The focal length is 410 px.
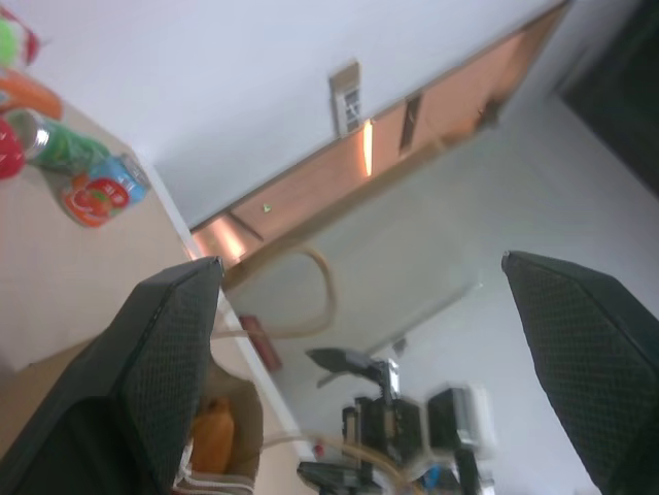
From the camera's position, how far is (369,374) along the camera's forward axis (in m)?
0.370

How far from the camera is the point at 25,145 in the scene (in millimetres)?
418

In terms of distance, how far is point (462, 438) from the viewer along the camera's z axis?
30.1 cm

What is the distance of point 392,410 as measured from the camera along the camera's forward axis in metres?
0.348

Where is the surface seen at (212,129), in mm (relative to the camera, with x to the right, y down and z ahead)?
(-280, -277, 959)

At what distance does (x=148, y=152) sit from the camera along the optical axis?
2.948 feet

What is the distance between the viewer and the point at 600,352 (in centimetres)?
6.6

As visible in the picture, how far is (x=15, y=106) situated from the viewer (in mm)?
412

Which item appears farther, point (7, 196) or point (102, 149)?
point (102, 149)

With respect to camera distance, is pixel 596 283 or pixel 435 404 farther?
pixel 435 404

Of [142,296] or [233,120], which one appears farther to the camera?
[233,120]

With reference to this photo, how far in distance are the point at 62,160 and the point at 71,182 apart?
0.115 feet

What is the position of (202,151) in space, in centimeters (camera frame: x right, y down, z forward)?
(-32.0, -23.8, 101.1)

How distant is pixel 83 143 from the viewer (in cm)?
47.6

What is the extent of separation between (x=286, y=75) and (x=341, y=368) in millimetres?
780

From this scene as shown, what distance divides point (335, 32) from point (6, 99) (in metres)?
0.694
